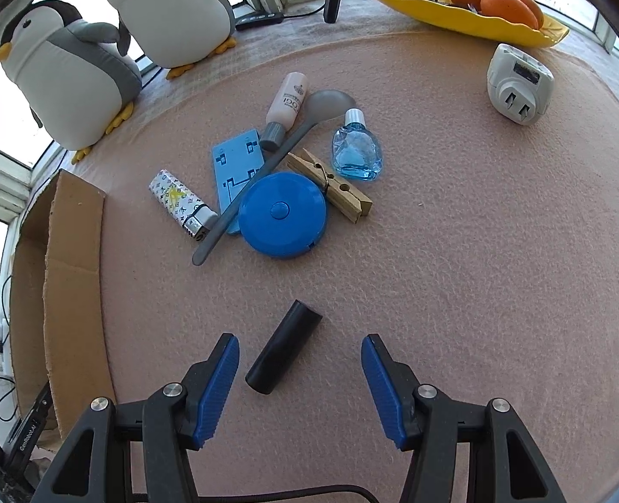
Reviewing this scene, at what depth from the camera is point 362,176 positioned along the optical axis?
14.4cm

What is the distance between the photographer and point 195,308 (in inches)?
6.15

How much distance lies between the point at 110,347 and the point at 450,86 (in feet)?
1.168

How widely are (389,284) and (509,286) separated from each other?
0.073 m

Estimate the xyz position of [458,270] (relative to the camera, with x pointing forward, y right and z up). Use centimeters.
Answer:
(12.7, 8.0, -0.9)

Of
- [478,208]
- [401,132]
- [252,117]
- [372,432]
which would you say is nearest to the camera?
[372,432]

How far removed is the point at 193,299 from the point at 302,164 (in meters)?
0.109

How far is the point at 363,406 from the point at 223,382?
76 millimetres

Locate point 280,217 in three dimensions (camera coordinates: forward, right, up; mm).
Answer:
(142, -15, 18)

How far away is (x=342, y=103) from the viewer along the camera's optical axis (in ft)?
0.553

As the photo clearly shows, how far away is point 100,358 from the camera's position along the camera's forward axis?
154 millimetres

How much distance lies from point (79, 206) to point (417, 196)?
0.282 metres

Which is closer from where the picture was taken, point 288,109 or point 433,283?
point 433,283

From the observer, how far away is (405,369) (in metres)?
0.085

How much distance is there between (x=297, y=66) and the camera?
0.205m

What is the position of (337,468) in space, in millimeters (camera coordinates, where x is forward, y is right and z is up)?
(109, 17, -119)

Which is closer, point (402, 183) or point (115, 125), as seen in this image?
point (402, 183)

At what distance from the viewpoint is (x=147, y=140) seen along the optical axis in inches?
9.00

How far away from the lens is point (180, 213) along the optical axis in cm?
16.9

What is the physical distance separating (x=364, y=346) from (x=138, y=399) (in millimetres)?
173

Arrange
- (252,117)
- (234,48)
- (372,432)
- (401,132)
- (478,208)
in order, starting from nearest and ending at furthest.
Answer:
(372,432), (478,208), (401,132), (252,117), (234,48)

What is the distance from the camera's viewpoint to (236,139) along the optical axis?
0.180m
